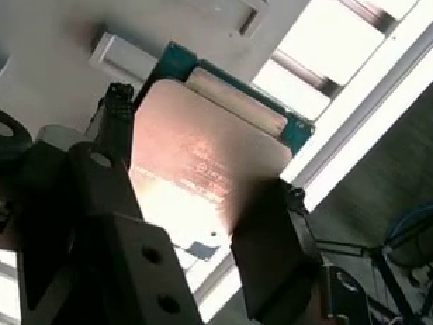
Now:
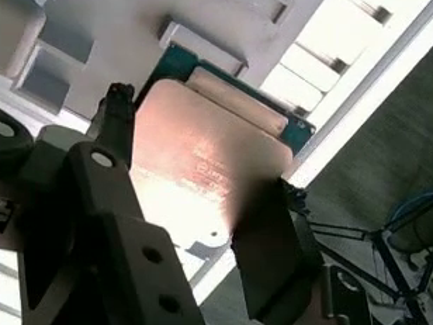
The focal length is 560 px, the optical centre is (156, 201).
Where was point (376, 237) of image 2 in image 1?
[375, 253]
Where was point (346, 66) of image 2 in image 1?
[339, 87]
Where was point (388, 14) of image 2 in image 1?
[393, 22]
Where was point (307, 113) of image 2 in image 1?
hidden
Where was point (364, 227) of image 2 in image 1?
[363, 242]
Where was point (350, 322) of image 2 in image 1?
on the gripper
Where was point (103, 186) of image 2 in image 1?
on the gripper
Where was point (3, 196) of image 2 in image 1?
on the gripper
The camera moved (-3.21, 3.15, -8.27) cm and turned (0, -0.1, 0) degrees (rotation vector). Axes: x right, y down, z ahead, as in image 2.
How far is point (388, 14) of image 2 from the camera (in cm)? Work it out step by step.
Match in image 1: (393, 22)
Lens distortion: small
With the camera's turn undone = (393, 22) rotated by (0, 0.1, 0) degrees = (394, 22)
Parallax in y = 22 - 14 = 8 px, too small to triangulate
Depth ≈ 34.8 cm
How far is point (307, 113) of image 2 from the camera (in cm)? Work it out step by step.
Match in image 1: hidden, so can't triangulate
Depth ≈ 38.7 cm
